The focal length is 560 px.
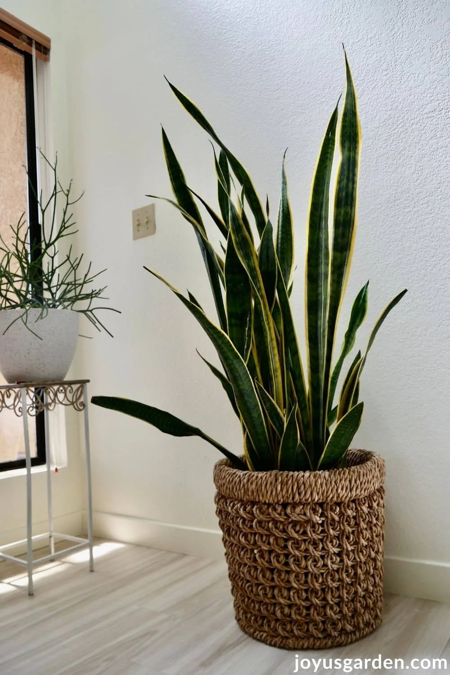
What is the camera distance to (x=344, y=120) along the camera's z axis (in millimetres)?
1086

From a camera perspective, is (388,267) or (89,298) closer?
(388,267)

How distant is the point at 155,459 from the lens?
5.79 feet

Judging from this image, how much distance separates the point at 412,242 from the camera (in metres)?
1.30

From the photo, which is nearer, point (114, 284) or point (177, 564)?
point (177, 564)

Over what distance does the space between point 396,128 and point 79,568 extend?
56.8 inches

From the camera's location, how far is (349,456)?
1.26m

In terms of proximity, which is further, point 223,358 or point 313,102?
point 313,102

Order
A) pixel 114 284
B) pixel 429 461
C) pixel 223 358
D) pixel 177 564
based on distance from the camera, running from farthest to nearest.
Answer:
1. pixel 114 284
2. pixel 177 564
3. pixel 429 461
4. pixel 223 358

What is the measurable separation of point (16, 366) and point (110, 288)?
50cm

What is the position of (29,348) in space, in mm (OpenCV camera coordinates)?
(-525, 30, 1496)

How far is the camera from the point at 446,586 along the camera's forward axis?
4.01 ft

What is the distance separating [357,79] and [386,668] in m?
1.28

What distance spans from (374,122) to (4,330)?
1.09m

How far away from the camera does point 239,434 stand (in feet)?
5.17

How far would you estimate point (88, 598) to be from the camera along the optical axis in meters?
1.37

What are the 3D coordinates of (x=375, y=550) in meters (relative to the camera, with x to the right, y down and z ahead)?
(0.29, 0.41, 1.09)

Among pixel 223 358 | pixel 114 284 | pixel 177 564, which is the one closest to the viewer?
pixel 223 358

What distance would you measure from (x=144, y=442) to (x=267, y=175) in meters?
0.91

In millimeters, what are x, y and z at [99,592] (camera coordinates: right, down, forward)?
(-314, 639, 1401)

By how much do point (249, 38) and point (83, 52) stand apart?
2.42 ft

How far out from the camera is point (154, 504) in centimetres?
176

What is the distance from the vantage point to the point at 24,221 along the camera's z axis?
1.73 meters
